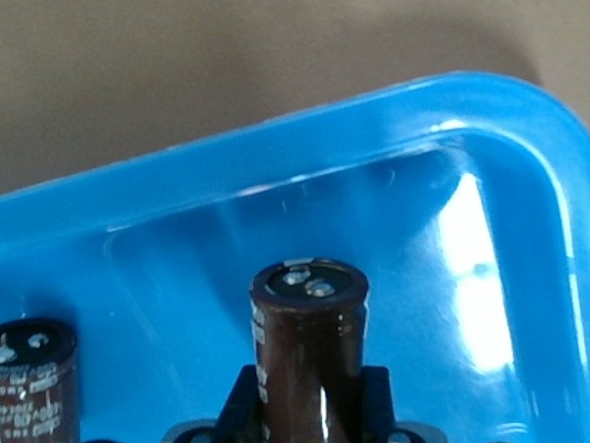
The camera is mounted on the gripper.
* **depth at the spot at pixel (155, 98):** 15.9 cm
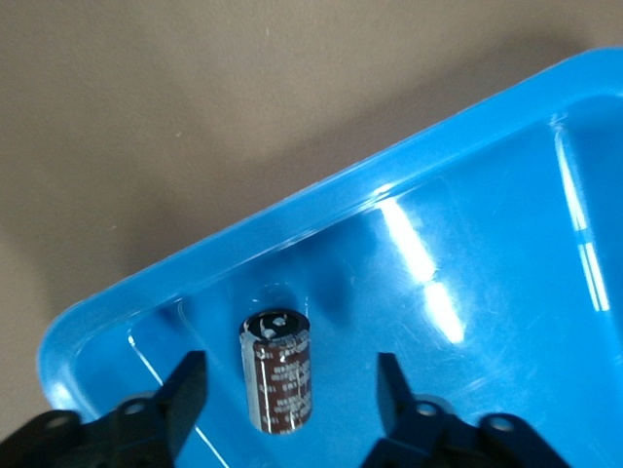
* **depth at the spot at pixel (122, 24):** 13.8 cm
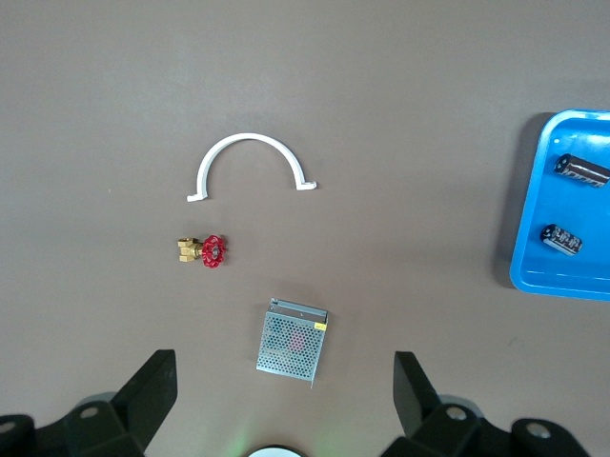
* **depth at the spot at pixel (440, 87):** 52.0 cm
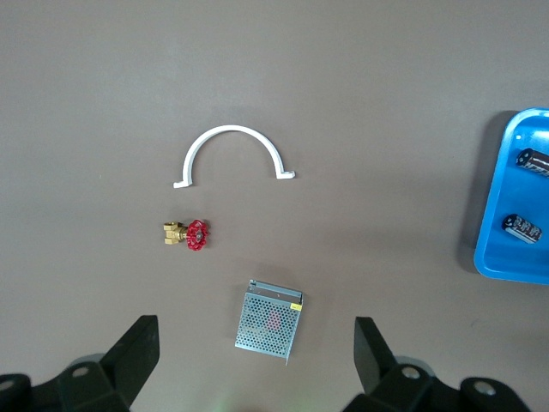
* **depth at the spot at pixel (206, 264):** 60.0 cm
